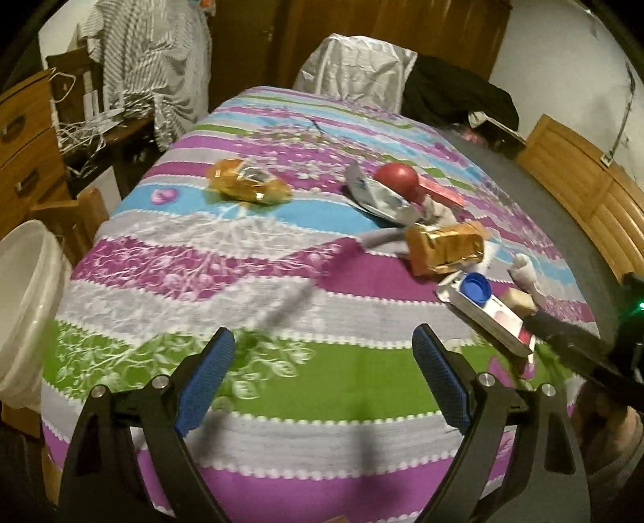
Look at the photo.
Given the striped bed located at 282,282 and the spot at pixel 465,194, the farther one from the lens is the spot at pixel 465,194.
The spot at pixel 302,327 lies at roughly 7 inches from the camera.
In the depth comparison of the spot at pixel 371,431 and the spot at pixel 308,299, the closer one is the spot at pixel 371,431.
The spot at pixel 294,458 appears at a camera distance of 5 inches.
In this image, the depth of the spot at pixel 426,410 is roughly 6 inches.
The actual distance between the spot at pixel 426,410 and the striped bed located at 282,282 is close to 6 inches.
Going straight from the spot at pixel 308,299 to the spot at pixel 465,194 covers 20 inches.
The estimated depth of the spot at pixel 473,326 from the camera is 9 inches.
